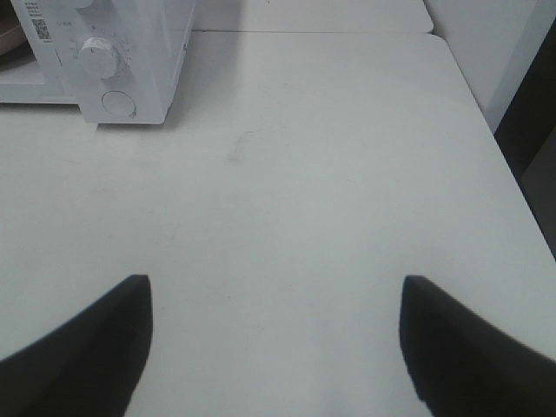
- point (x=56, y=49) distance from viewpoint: 44.2 centimeters
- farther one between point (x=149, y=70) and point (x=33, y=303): Point (x=149, y=70)
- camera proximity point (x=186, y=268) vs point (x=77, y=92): Point (x=186, y=268)
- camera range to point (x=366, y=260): 41.5 centimeters
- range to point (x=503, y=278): 40.6 centimeters
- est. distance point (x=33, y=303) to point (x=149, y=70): 25.2 centimeters
